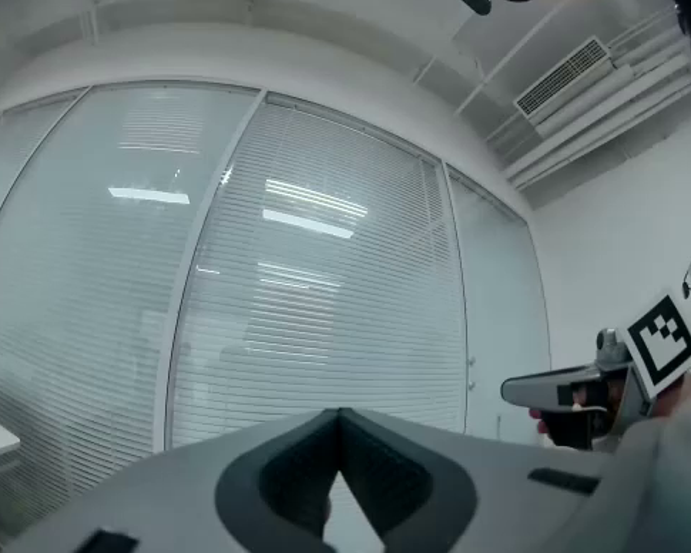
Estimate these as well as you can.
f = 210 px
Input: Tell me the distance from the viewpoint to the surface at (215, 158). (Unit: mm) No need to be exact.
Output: It's 575 millimetres away.
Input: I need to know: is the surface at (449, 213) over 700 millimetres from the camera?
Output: yes
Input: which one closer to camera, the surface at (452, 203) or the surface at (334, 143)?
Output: the surface at (334, 143)
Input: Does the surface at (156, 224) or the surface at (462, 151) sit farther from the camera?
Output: That would be the surface at (462, 151).
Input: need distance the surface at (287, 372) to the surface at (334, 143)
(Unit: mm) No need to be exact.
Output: Just about 836 millimetres.
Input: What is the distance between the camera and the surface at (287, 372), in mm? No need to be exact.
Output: It's roughly 507 millimetres from the lens.
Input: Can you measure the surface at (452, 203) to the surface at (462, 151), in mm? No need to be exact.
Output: Roughly 512 millimetres in a straight line.
